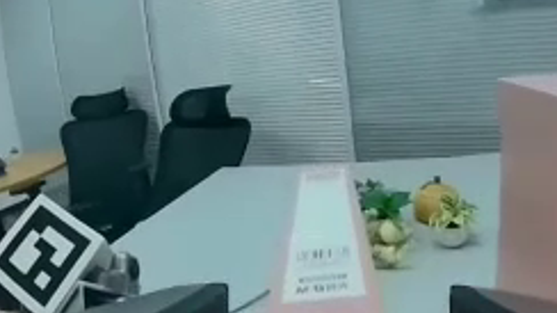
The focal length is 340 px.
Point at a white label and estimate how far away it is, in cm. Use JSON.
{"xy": [325, 268], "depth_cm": 18.2}
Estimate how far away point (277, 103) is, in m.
1.533
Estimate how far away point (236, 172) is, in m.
1.152
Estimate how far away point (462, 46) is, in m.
1.214
